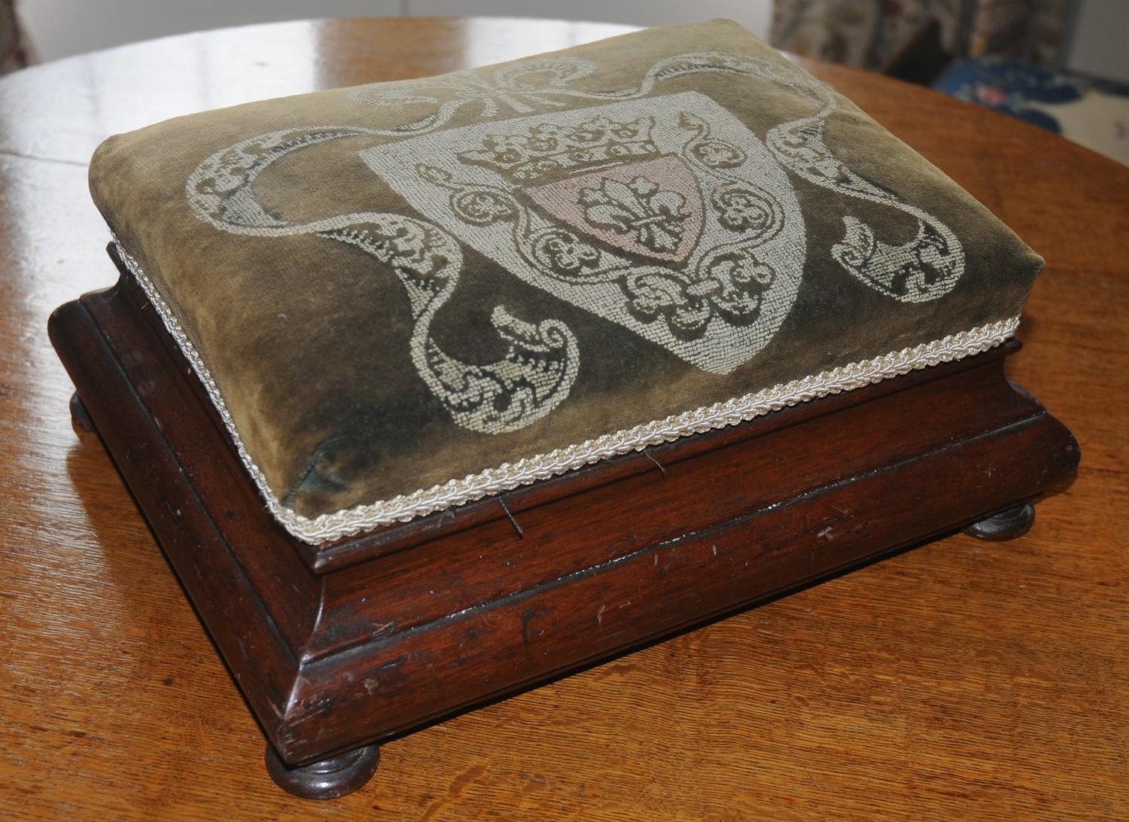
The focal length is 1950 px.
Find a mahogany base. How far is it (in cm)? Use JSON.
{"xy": [540, 540], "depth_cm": 78.8}
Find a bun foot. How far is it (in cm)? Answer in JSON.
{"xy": [324, 774], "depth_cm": 77.4}
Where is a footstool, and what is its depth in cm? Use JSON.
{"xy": [540, 368], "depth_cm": 75.0}
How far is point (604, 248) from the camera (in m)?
0.80
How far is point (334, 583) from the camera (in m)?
0.75
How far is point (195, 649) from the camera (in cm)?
83.0
